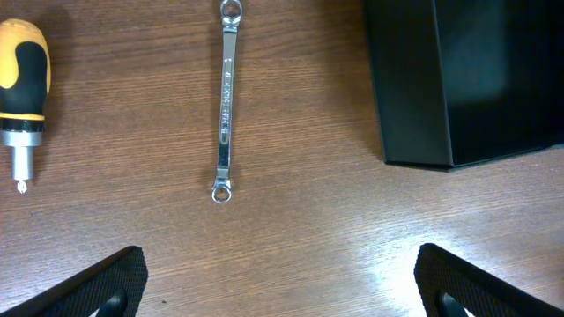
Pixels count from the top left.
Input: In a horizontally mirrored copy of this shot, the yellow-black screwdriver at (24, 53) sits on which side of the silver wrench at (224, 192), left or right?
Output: right
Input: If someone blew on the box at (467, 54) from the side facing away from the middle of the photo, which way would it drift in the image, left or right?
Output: left
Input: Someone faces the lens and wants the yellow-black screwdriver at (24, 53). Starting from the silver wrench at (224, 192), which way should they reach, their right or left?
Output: right
